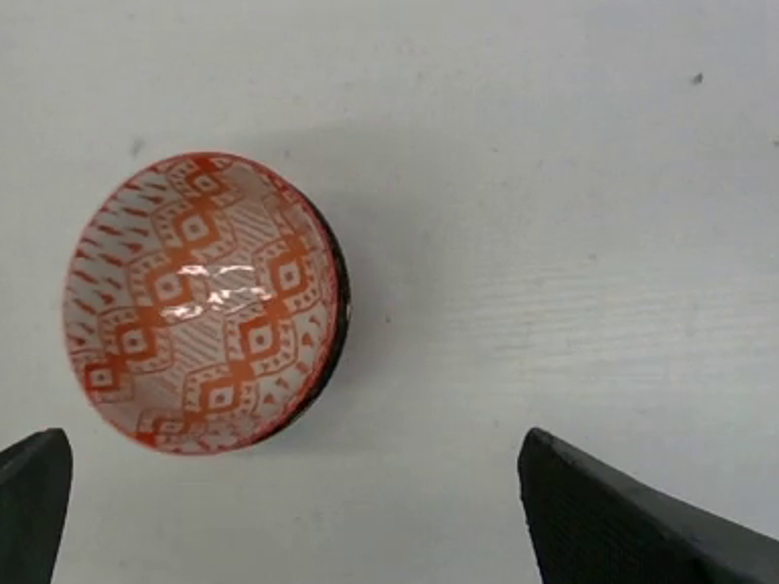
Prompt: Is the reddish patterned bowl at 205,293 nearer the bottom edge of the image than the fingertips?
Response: no

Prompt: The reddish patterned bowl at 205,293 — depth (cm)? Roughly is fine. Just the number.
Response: 35

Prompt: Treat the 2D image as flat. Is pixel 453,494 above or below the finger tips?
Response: below

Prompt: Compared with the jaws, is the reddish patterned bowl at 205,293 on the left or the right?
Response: left

